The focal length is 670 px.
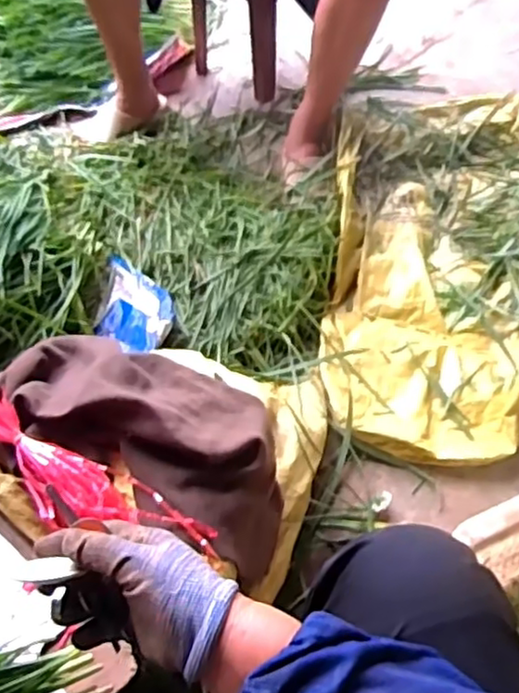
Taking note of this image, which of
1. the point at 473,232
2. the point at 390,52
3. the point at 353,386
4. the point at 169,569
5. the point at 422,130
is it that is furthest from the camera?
the point at 390,52

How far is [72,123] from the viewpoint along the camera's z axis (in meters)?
1.585

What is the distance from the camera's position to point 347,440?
107.1 centimetres

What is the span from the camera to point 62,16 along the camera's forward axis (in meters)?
1.752

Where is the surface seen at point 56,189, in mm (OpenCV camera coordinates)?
(-398, -296, 1364)

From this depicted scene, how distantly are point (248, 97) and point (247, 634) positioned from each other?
59.61 inches

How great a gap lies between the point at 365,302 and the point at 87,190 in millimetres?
611

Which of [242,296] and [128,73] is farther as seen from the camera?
[128,73]

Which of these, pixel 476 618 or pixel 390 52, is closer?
pixel 476 618

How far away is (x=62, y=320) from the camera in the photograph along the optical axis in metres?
1.178

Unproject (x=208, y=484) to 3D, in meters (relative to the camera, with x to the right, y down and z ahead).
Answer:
(-0.057, 0.157, 0.741)

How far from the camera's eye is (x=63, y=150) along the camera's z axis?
1496mm

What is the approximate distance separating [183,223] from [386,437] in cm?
59.0

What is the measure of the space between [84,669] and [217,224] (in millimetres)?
1004

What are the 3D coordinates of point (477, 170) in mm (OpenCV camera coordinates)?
(450, -352, 1516)

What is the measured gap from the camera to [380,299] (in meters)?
1.251

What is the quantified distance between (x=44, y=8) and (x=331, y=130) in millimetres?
809

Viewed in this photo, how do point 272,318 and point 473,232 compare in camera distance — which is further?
point 473,232

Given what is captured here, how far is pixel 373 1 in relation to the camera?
4.218 ft

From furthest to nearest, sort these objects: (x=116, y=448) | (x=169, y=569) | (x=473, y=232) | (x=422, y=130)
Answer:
(x=422, y=130), (x=473, y=232), (x=116, y=448), (x=169, y=569)

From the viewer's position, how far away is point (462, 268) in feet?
4.343

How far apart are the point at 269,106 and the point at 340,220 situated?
1.773 feet

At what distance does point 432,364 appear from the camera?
116.9 centimetres
